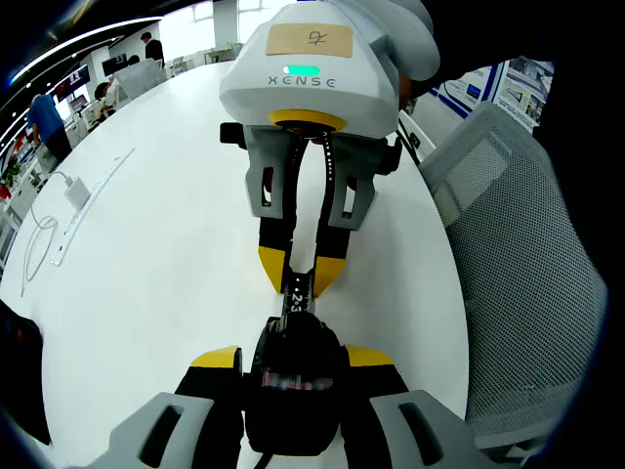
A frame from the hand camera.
What depth would a depth sensor at the camera report for the surface at x=342, y=228 (metres)? Digits only.
0.136
Which one is more distant from the lens: the surface at x=181, y=149 or the short green light bar at x=304, y=71?
surface at x=181, y=149
How much distance separates the camera from the surface at x=429, y=244 (metres)? Digits only.
0.221
